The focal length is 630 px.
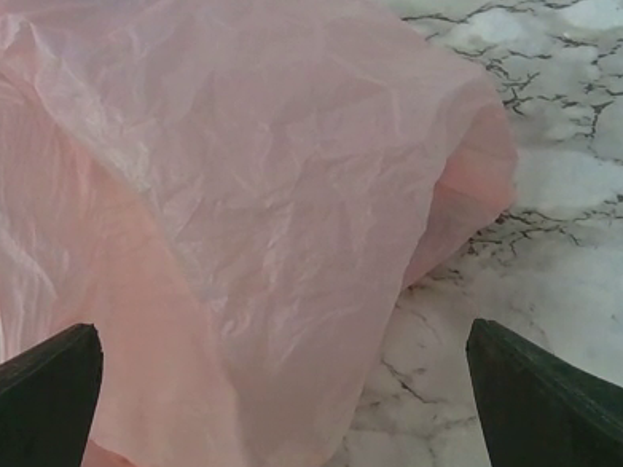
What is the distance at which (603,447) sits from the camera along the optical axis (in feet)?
0.263

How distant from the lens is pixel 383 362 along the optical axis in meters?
0.273

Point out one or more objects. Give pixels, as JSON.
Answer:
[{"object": "bag", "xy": [241, 184]}]

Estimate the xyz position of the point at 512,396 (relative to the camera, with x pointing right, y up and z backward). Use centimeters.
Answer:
(3.7, -3.0, -11.6)

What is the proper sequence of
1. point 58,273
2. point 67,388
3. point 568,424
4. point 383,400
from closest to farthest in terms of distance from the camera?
point 568,424 < point 67,388 < point 58,273 < point 383,400

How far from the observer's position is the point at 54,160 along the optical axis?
201mm

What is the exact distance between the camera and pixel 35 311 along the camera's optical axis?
19.9 centimetres

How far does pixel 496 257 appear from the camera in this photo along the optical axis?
0.829ft

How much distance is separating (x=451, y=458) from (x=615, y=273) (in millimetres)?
99

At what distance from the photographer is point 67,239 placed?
203 mm

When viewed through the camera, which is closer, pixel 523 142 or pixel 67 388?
pixel 67 388

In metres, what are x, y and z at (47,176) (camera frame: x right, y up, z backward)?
(-0.085, 0.018, -0.200)

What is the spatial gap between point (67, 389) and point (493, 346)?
86 mm

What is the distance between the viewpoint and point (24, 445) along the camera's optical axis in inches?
4.16

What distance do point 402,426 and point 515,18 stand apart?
176 millimetres

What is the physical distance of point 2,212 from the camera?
0.195m

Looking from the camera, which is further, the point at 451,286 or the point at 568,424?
the point at 451,286

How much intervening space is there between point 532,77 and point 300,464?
0.171m
